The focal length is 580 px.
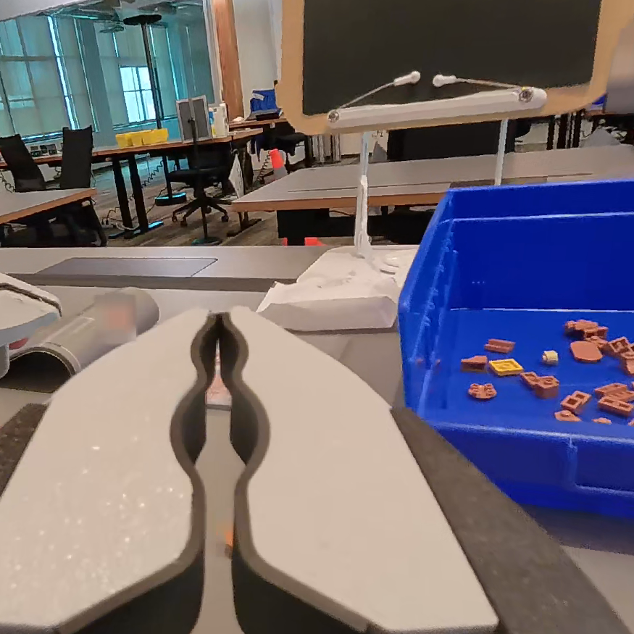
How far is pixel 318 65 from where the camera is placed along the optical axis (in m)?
0.687

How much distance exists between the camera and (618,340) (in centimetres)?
43.8

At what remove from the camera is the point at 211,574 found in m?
0.248

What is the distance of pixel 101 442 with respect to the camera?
8.2 centimetres

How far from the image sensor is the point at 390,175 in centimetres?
219.6

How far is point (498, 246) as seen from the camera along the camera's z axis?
0.512m
